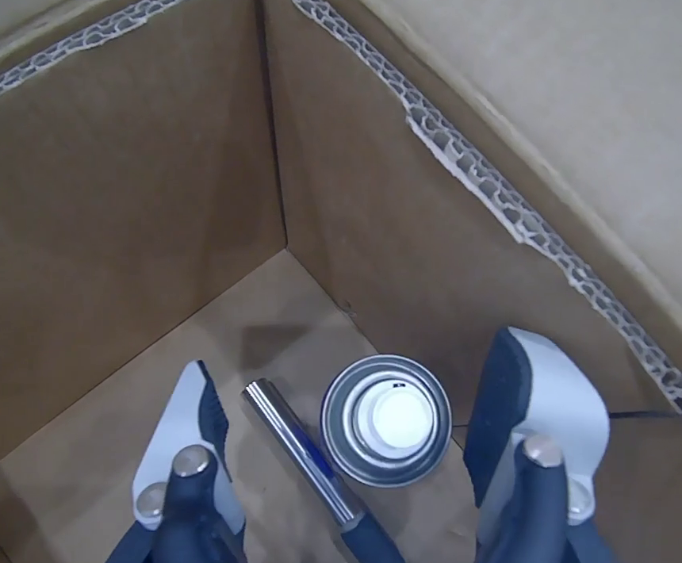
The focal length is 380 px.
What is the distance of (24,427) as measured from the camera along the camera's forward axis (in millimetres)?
194

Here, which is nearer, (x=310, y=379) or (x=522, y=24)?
(x=522, y=24)

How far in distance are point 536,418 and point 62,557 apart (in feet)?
0.78

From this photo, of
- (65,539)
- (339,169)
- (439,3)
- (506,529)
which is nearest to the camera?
(506,529)

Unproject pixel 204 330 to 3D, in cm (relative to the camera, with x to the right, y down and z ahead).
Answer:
(-7.9, 3.0, 22.5)

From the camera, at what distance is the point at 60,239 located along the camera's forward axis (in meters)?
0.13

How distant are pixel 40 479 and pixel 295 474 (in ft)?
0.44

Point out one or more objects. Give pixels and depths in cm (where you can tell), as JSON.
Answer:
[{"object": "box walls", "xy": [113, 231], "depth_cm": 14.7}, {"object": "silver pen", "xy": [319, 461]}, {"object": "box floor", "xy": [113, 422], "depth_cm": 20.6}, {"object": "upright spray can", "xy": [385, 422]}]

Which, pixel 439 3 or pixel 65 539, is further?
pixel 65 539

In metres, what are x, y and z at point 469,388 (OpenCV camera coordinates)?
(0.054, 0.046, 0.156)

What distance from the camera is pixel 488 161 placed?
8.8 cm

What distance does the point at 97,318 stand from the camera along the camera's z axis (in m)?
0.17

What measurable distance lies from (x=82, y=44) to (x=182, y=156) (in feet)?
0.16

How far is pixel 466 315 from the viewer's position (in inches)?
5.12

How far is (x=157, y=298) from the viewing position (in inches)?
7.65

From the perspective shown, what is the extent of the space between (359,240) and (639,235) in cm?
10.4

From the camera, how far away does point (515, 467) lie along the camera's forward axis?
0.07 meters

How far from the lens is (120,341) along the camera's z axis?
0.653ft
